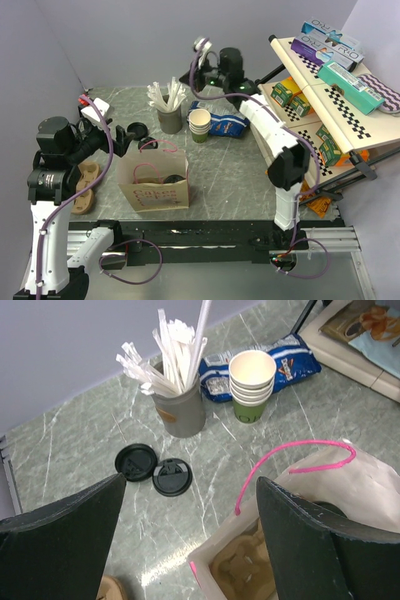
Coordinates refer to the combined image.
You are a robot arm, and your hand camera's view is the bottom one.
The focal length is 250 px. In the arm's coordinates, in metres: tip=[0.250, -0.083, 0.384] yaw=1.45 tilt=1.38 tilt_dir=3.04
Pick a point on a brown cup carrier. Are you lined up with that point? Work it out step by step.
Brown cup carrier: pixel (250, 569)
Going straight down, the gripper lands at: (217, 551)
Gap right in the picture: about 0.058 m
Gap up in the picture: about -0.032 m
Picture right, in the arm's axes = (cos(yaw), sin(yaw)) = (cos(1.45), sin(1.45)) = (0.121, 0.993)
Picture up, in the arm's axes = (-sin(yaw), cos(yaw)) = (-0.993, 0.121)
Move = gap right * picture right + gap up * picture up = 0.058 * (0.121, 0.993) + (-0.032) * (-0.993, 0.121) = (0.039, 0.054) m
Target = tip + move = (0.250, -0.083) + (0.039, 0.054) = (0.289, -0.029) m
Distance to move = sqrt(0.039^2 + 0.054^2) = 0.067 m
Lined up (within 0.02 m)? 0.067 >= 0.02, so no
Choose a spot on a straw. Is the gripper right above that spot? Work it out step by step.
Straw: pixel (200, 342)
Going straight down, the gripper lands at: (217, 551)
Gap right in the picture: about -0.013 m
Gap up in the picture: about 0.318 m
Picture right, in the arm's axes = (cos(yaw), sin(yaw)) = (cos(1.45), sin(1.45)) = (0.121, 0.993)
Picture up, in the arm's axes = (-sin(yaw), cos(yaw)) = (-0.993, 0.121)
Move = gap right * picture right + gap up * picture up = -0.013 * (0.121, 0.993) + 0.318 * (-0.993, 0.121) = (-0.317, 0.026) m
Target = tip + move = (0.250, -0.083) + (-0.317, 0.026) = (-0.067, -0.057) m
Distance to move = sqrt((-0.317)^2 + 0.026^2) = 0.318 m
Lined up (within 0.02 m)? 0.318 >= 0.02, so no
